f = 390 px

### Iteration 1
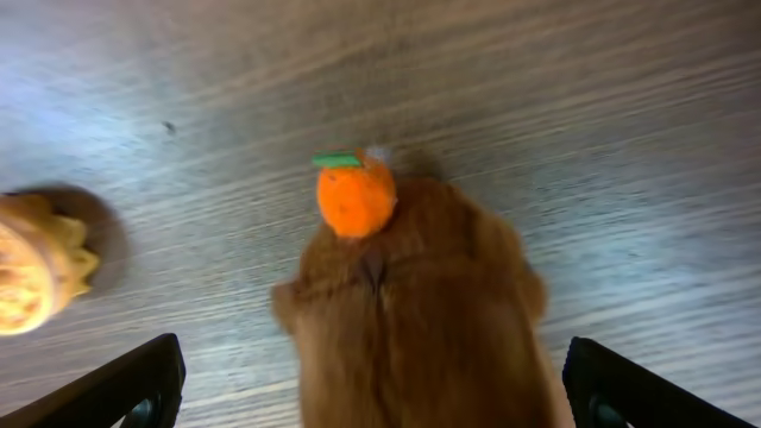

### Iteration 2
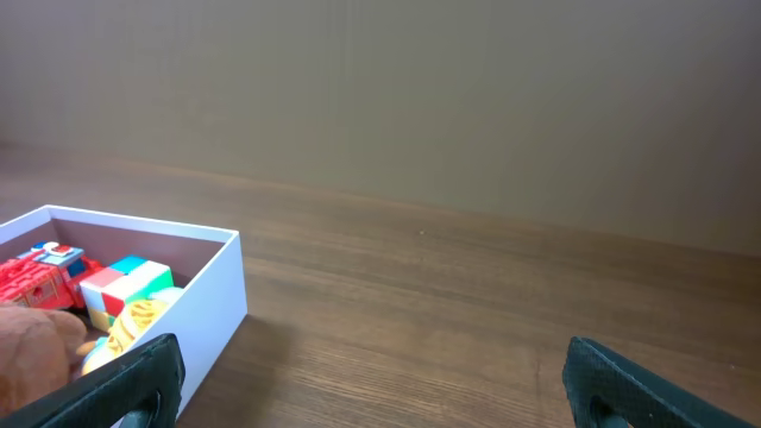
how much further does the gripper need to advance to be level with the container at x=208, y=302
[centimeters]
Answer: 16.7 centimetres.
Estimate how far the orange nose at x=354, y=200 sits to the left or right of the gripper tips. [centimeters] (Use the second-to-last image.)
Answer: 0.5 centimetres to the left.
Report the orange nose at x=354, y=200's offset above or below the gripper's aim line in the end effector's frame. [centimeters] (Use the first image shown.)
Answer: 3.4 centimetres up.
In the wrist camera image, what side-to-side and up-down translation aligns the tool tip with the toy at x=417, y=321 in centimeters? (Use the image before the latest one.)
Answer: 0.9 centimetres to the right, 1.2 centimetres up.
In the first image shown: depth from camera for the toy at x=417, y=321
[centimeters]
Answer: 8.7 centimetres.
